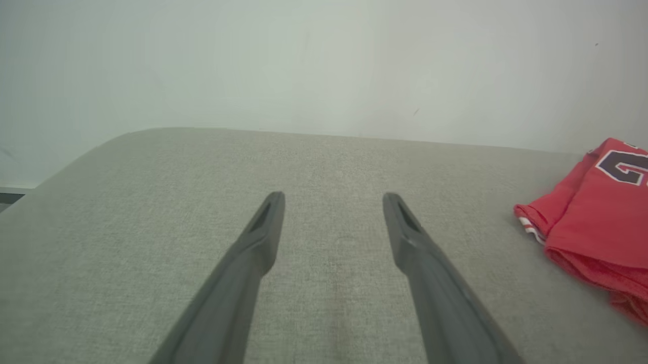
Operator: Depth-wise, which is further back, point <99, 254> or point <258, 147>?
Robot: Point <258, 147>
Operator: Could you work out the distance between point <99, 254> and point <473, 232>, in cm? No need to be exact. Don't use digits.
Robot: Thirty-three centimetres
Operator: Need depth of point <262, 216> from the camera. Use cm. No need to be exact. Don't use digits.
Robot: Nine centimetres
Operator: Could you estimate how far point <310, 190> is from the camera, in cm? No need to be exact. Don't use digits.
Robot: Twenty-seven centimetres
Operator: Compute the depth of point <473, 232> in camera coordinates. Use cm. No need to be exact. Don't use digits.
Robot: Twenty-three centimetres
Operator: What's the camera depth reading for point <374, 160>, in cm? No need to be exact. Don't use digits.
Robot: Thirty-four centimetres
Operator: what is distance of point <81, 226> to the camera
Use cm. No need to be exact. Don't use digits.
Robot: Twenty-one centimetres
